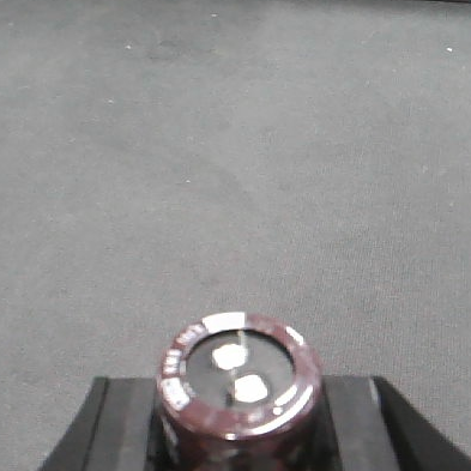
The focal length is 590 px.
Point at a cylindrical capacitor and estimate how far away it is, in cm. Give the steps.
Position in the image: (240, 378)
Edges: (167, 435), (309, 435)
Size in the image = 309 - 167 = 142 px
Real size ≈ 2.4 cm
Depth = focal length · real size / size in the image = 590 · 2.4 / 142 = 10.0 cm
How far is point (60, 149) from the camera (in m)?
0.658
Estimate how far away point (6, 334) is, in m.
0.502
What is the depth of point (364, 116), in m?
0.685
